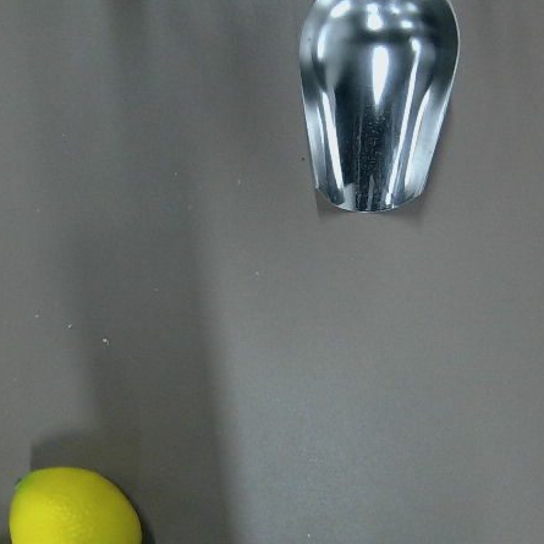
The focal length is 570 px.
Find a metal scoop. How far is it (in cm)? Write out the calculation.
Location: (379, 48)
Edges: (302, 84), (451, 84)
Span in the image = 451 - 302 = 149 px
Physical span: about 9.3 cm
Depth = focal length * physical span / span in the image = 570 * 9.3 / 149 = 35.6 cm
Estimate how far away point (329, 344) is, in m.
0.382
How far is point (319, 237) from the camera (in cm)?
38.1
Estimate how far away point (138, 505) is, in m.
0.390
